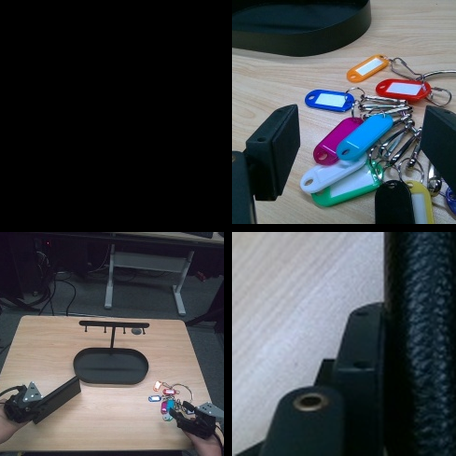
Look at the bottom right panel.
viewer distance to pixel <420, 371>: 3.6in.
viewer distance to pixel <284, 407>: 2.9in.
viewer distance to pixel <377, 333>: 3.6in.
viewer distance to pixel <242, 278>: 8.1in.
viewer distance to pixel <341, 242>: 7.8in.
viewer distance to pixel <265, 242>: 8.1in.
